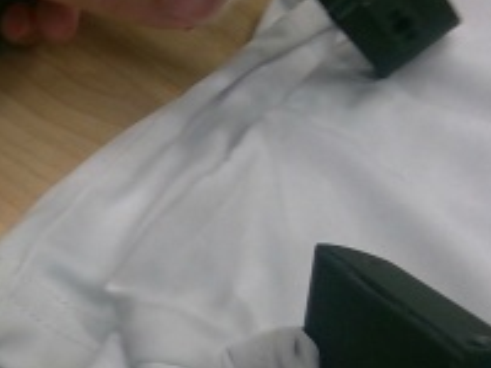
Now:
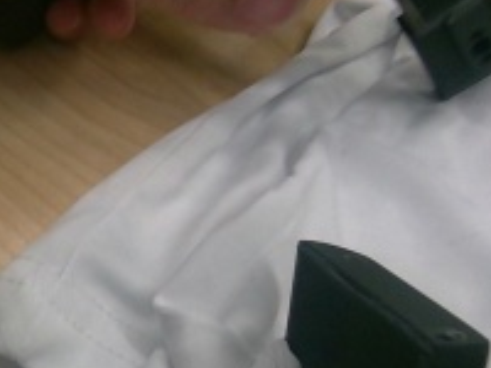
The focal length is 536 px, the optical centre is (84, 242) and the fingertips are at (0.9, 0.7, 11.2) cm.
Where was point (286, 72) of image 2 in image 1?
[234, 64]
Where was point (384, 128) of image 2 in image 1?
[323, 110]
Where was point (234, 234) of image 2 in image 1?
[175, 218]
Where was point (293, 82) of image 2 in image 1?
[241, 73]
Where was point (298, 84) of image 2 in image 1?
[246, 75]
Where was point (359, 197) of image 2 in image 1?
[296, 177]
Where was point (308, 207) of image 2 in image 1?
[246, 188]
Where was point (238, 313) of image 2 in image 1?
[186, 292]
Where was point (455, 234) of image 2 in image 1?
[385, 207]
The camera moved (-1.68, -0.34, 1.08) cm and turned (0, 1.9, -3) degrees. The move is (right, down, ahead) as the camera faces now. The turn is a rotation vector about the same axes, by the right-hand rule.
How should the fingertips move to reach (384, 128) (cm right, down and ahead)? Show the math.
Match in image 1: (323, 110)
Lens distortion: small
Without the rotation = (323, 110) rotated by (0, -1.9, 3) degrees = (308, 124)
Shift in x = 308 - 384 = -76 px
Pixels from centre = 308 - 84 = 224 px
Depth = (focal length * move right - pixels from centre * move ahead) / shift = (536 * (-1.68) - 224 * 1.08) / (-76) = (-900.48 - 241.92) / (-76) = -1142.4 / (-76) = 15.0 cm
Right of the camera = (x - centre x) * depth / focal length = (384 - 84) * 15.0 / 536 = 8.4 cm
Down from the camera = (y - centre y) * depth / focal length = (128 - 242) * 15.0 / 536 = -3.2 cm
Offset = (right, down, depth) - fingertips = (8.4, -3.2, 15.0) - (0.9, 0.7, 11.2) = (7.5, -3.9, 3.8) cm
Would closing now pinch that exact spot? no
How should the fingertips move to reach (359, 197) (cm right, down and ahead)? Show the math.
Match in image 1: (296, 177)
Lens distortion: small
Without the rotation = (296, 177) rotated by (0, -1.9, 3) degrees = (279, 188)
Shift in x = 279 - 359 = -80 px
Pixels from centre = 279 - 84 = 195 px
Depth = (focal length * move right - pixels from centre * move ahead) / shift = (536 * (-1.68) - 195 * 1.08) / (-80) = (-900.48 - 210.6) / (-80) = -1111.08 / (-80) = 13.9 cm
Right of the camera = (x - centre x) * depth / focal length = (359 - 84) * 13.9 / 536 = 7.1 cm
Down from the camera = (y - centre y) * depth / focal length = (197 - 242) * 13.9 / 536 = -1.2 cm
Offset = (right, down, depth) - fingertips = (7.1, -1.2, 13.9) - (0.9, 0.7, 11.2) = (6.2, -1.9, 2.7) cm
Would closing now pinch that exact spot? no
